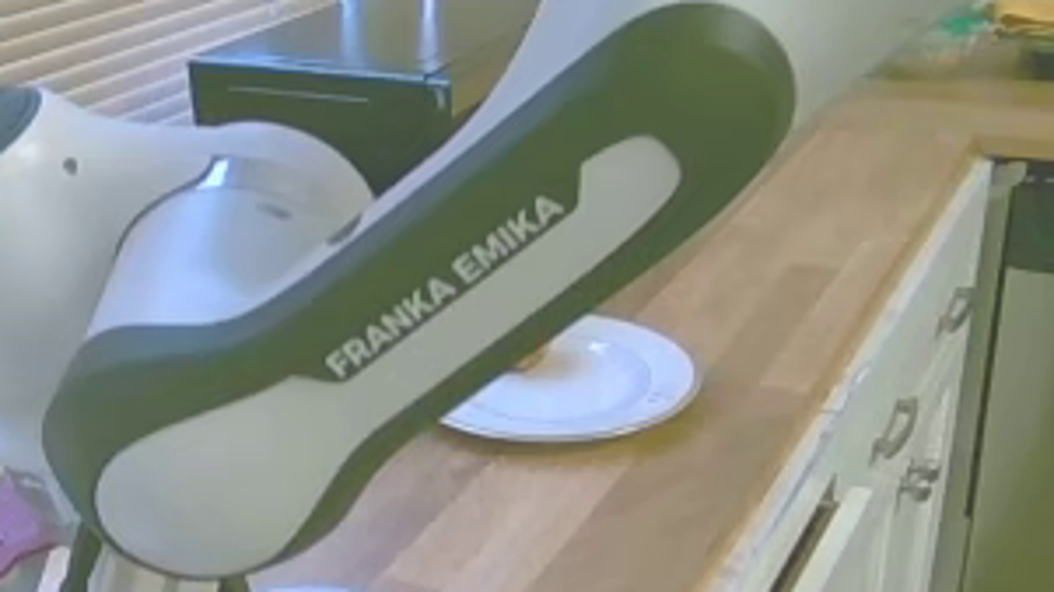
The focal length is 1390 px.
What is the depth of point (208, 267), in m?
0.455
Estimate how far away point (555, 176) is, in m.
0.376
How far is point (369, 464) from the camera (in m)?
0.433
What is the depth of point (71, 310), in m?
0.504
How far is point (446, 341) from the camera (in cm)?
40.6
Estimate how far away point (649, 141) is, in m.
0.373
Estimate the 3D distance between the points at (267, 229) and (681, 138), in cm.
15.6
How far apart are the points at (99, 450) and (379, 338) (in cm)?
9.7
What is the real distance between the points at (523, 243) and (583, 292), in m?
0.026
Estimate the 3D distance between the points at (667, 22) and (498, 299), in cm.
8.8
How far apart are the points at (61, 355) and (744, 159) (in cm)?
25.7
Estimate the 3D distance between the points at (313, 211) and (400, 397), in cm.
10.2
